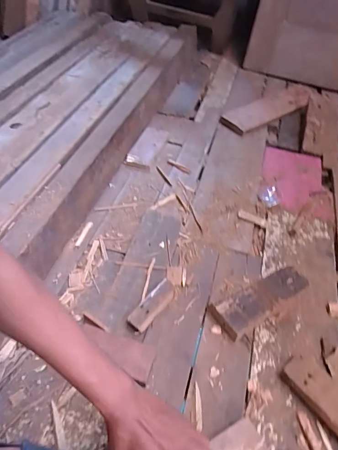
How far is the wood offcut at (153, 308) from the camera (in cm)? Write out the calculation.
Edges: (171, 283), (132, 327)
Real span ≈ 12.4 cm
Span in pixels = sqrt((171 - 132)^2 + (327 - 283)^2) = 59 px
Focal length ≈ 340 px
Distance = focal length * real span / span in pixels = 340 * 12.4 / 59 = 71.5 cm
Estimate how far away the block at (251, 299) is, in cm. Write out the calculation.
Edges: (218, 325), (298, 271)
Real span ≈ 20.7 cm
Span in pixels = sqrt((298 - 218)^2 + (325 - 271)^2) = 97 px
Distance = focal length * real span / span in pixels = 340 * 20.7 / 97 = 72.6 cm
